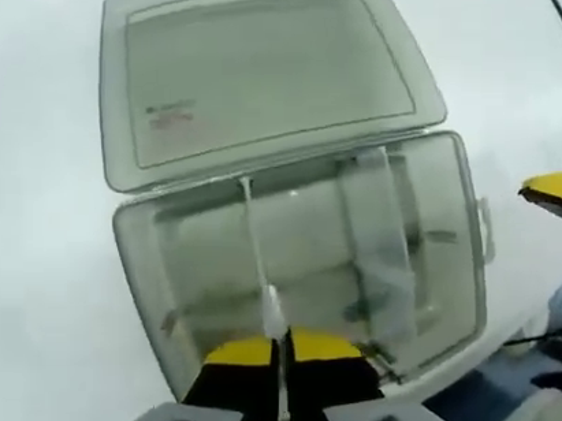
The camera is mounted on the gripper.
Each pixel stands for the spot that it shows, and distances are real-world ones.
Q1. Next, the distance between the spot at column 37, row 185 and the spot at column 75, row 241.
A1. 0.045m

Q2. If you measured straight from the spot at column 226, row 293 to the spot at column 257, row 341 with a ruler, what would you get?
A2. 0.056m

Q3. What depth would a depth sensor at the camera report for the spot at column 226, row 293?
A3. 0.149m

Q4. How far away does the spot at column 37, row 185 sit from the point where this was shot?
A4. 0.129m

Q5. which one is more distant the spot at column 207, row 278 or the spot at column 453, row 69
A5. the spot at column 453, row 69

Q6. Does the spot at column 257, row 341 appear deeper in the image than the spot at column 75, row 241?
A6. no

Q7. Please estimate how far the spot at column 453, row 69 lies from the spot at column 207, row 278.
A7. 0.228m

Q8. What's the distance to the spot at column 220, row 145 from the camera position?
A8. 0.126m

